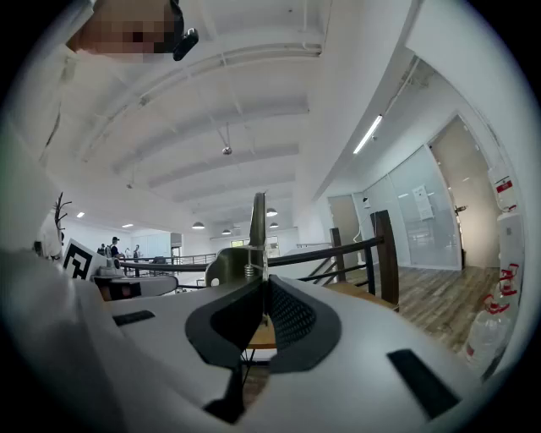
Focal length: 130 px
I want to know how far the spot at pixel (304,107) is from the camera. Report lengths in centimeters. 214.5
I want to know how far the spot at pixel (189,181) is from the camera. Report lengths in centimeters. 414.4
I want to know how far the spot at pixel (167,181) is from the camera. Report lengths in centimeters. 373.6
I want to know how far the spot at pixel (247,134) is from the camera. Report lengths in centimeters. 269.4
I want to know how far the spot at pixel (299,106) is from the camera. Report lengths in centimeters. 215.1
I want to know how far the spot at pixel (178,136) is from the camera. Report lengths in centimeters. 230.7
